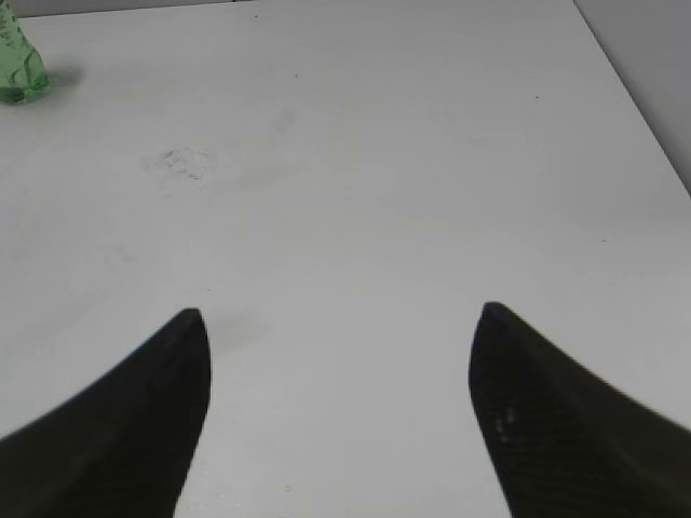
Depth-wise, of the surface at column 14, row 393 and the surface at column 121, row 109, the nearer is the surface at column 14, row 393.
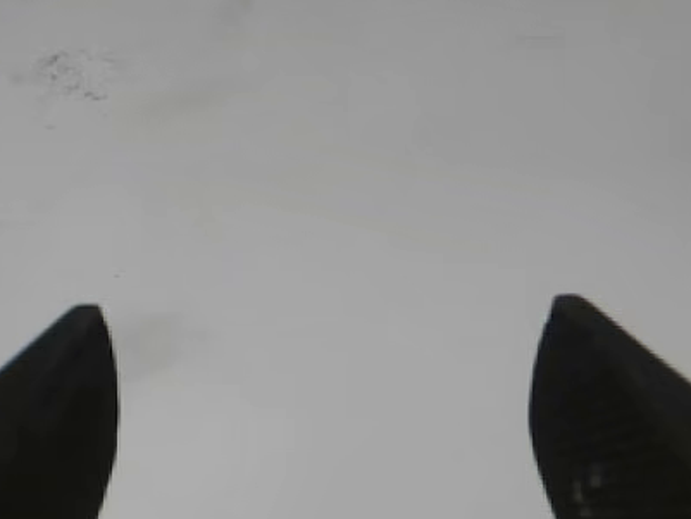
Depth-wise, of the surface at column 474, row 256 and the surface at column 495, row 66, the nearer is the surface at column 474, row 256.
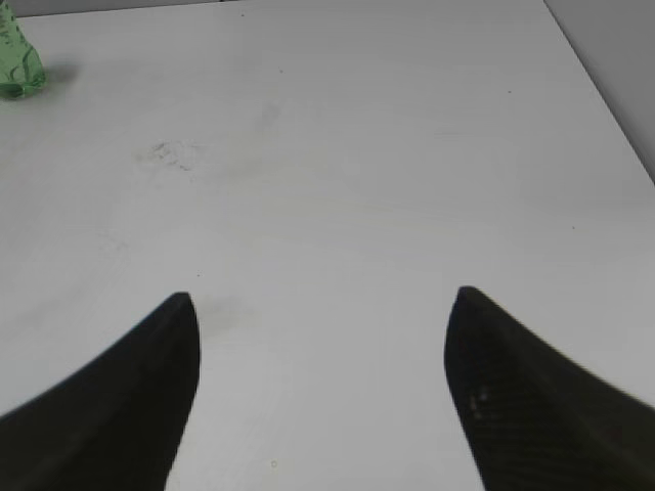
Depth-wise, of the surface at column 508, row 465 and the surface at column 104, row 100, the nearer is the surface at column 508, row 465.
